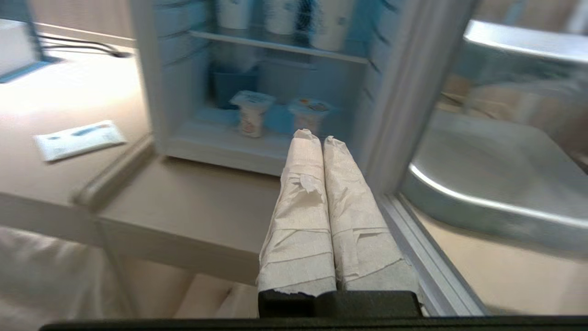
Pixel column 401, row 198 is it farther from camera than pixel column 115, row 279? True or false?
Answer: false
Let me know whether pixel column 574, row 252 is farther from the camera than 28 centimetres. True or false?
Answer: true
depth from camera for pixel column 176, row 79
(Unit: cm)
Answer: About 47.3 centimetres.
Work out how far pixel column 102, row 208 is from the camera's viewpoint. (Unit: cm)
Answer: About 42.8 centimetres.
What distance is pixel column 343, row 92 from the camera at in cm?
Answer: 61.7 centimetres or so.
